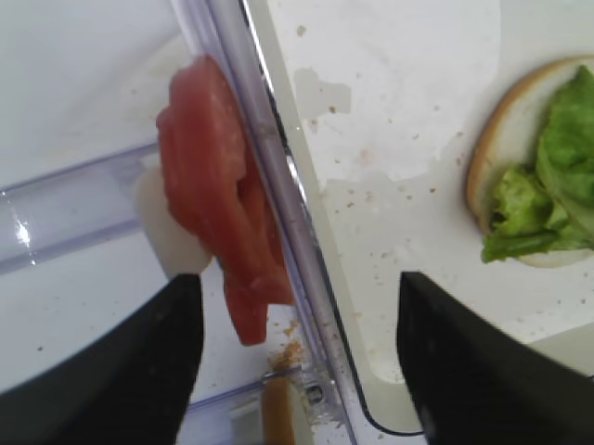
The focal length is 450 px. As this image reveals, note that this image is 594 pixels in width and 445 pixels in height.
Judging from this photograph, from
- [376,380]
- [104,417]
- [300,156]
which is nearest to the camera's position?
[104,417]

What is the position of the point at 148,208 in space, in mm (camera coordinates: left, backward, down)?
(45, -136, 2)

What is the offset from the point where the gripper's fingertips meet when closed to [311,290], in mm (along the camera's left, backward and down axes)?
(-6, -101, 16)

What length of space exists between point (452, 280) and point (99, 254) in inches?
6.59

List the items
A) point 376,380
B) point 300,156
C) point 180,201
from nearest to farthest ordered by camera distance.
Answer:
point 180,201
point 300,156
point 376,380

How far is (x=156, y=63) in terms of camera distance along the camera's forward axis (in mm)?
173

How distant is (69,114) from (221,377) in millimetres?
147

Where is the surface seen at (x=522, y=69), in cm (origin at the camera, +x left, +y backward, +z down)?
(-9.4, -19.1, -5.5)

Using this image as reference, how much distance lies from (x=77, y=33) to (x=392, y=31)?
0.384ft

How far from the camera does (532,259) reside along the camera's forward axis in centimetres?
21.1

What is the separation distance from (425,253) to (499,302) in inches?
2.15

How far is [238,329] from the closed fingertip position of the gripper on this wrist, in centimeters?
4.8

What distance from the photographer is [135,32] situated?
16.8 centimetres

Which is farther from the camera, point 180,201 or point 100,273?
point 100,273

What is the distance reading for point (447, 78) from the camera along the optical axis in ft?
0.617

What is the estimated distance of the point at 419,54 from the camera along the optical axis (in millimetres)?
183

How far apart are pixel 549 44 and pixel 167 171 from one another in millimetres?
161

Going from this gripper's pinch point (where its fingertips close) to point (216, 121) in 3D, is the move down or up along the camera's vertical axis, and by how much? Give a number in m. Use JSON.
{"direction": "up", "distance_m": 0.050}

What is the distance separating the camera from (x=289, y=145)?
0.191m

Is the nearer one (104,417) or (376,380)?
(104,417)

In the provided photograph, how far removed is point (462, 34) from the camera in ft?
0.597

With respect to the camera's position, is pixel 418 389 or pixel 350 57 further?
pixel 350 57

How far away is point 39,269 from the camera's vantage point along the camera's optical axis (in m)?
0.199

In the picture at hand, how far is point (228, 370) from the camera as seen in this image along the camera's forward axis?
236 millimetres

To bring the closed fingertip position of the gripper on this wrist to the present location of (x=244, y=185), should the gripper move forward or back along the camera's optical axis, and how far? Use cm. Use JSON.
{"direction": "forward", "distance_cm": 2.1}

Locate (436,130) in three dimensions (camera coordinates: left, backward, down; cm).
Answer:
(-6.0, -19.6, -3.1)

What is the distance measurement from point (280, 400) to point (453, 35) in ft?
0.550
